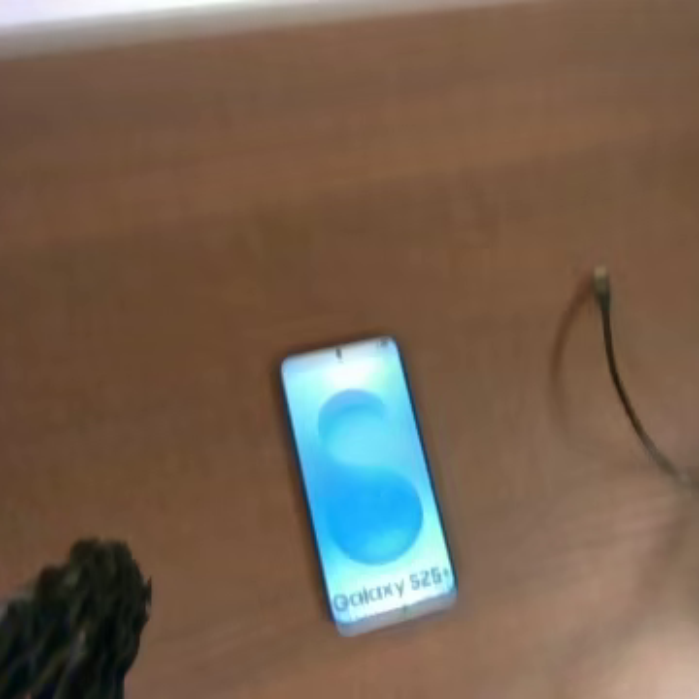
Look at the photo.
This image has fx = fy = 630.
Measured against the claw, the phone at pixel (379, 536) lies left.
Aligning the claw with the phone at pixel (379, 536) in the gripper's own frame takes 4 cm to the left and 19 cm down.
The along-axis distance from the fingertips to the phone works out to 21 cm.
